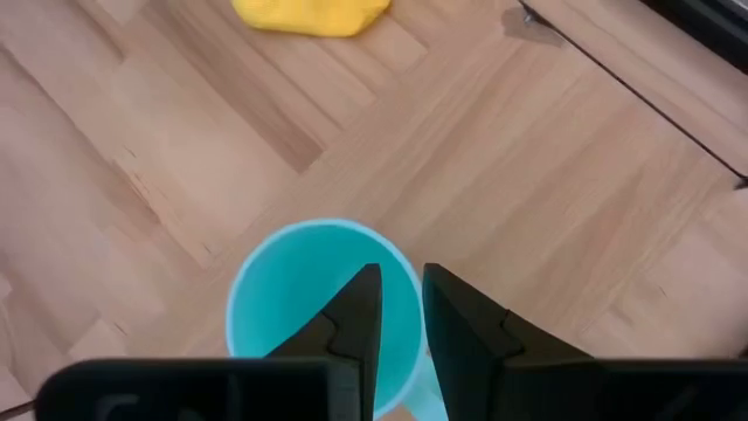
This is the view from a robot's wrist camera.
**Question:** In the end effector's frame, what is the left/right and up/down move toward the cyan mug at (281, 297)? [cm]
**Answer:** left: 5.9 centimeters / down: 5.6 centimeters

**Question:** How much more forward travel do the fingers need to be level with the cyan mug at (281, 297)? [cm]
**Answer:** 7.5 centimeters

